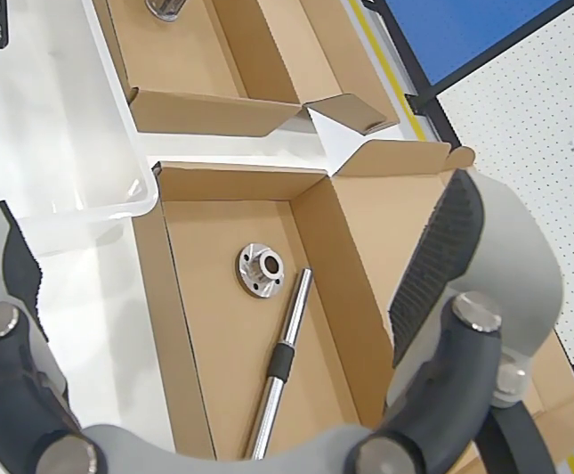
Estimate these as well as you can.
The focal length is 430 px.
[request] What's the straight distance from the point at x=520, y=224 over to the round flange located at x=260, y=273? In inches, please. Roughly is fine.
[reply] roughly 14 inches
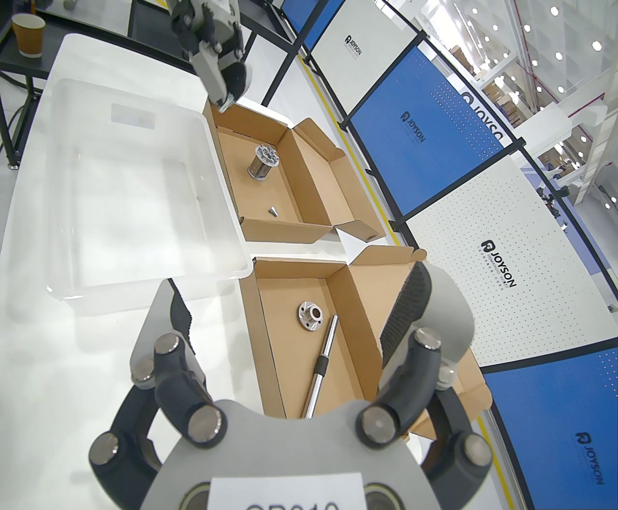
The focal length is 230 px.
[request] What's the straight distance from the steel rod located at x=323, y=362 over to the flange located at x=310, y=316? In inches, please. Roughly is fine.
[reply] roughly 3 inches
